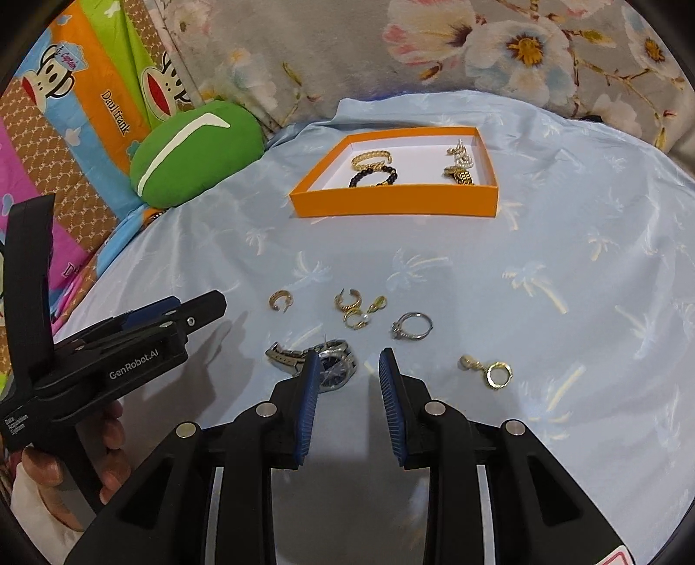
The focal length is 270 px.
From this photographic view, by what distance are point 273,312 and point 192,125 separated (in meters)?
0.595

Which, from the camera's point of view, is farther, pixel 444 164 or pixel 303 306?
pixel 444 164

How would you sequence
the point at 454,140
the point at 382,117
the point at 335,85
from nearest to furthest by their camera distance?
the point at 454,140
the point at 382,117
the point at 335,85

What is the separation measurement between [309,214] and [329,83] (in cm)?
39.2

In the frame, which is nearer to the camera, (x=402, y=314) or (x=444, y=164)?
(x=402, y=314)

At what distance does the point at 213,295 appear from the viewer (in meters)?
0.161

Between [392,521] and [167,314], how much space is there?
156 mm

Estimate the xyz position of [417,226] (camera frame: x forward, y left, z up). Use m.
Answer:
(0.226, -0.060, 0.058)

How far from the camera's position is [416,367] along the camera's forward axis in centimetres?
14.0

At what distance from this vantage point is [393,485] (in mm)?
99

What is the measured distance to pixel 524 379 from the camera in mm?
115

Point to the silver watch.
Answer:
[324, 363]

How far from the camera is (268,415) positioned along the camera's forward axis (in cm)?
7.4

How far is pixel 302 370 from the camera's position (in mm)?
103

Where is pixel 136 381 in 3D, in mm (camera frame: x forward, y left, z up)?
(84, 92, -39)

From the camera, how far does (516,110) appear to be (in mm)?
298

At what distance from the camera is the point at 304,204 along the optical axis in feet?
0.885

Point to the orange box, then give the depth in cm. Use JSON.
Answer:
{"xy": [393, 204], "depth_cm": 23.9}

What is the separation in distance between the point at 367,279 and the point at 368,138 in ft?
0.976

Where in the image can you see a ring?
(413, 326)

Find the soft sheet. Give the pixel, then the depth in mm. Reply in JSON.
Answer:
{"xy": [565, 244], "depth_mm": 168}
